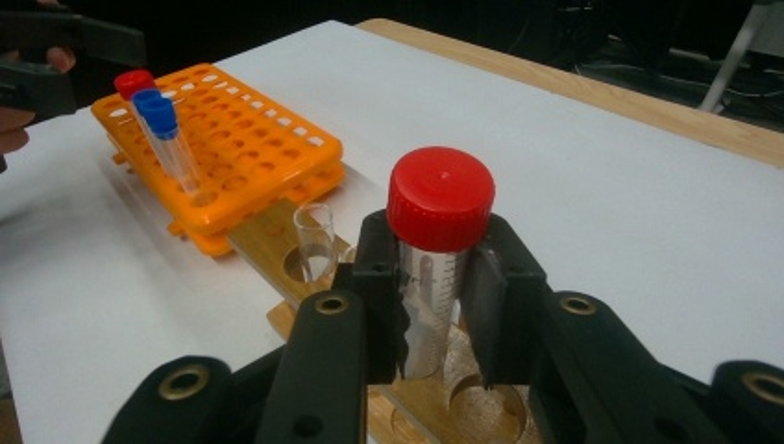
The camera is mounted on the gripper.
In terms of the image's left and right, which way does the orange rack at x=265, y=154 go to reach the red cap at x=442, y=187?
a) left
b) right
-> b
If the red cap at x=442, y=187 were pushed to the orange rack at x=265, y=154, would it move closer to the viewer or farther from the viewer?
a) farther
b) closer
-> a
Looking at this image, is the red cap at x=442, y=187 too wide for a gripper whose fingers open to 3 centimeters?
a) No
b) Yes
-> a
